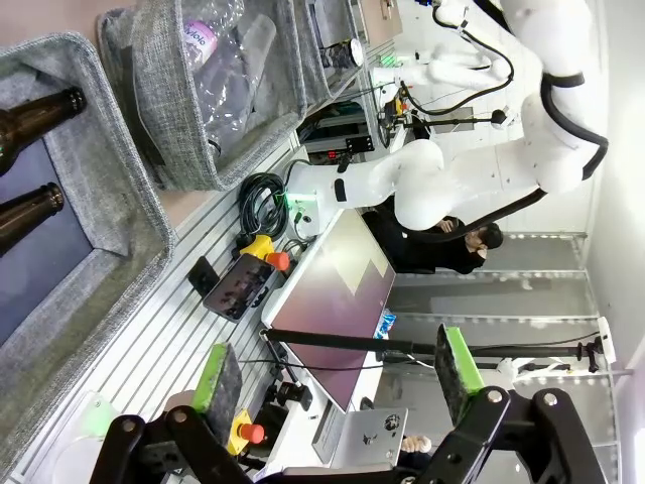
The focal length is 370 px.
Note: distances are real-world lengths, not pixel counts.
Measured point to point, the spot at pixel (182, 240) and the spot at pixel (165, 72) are 38.6 centimeters apart.
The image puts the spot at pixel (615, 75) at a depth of 217.3 centimeters.
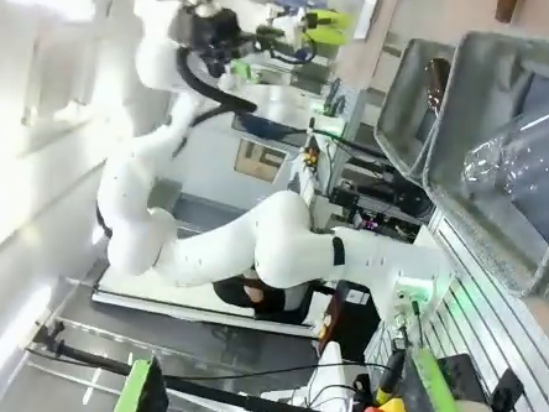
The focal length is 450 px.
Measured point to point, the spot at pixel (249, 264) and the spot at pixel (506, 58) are 65.5 centimeters apart.
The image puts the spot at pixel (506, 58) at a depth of 50.2 centimeters.
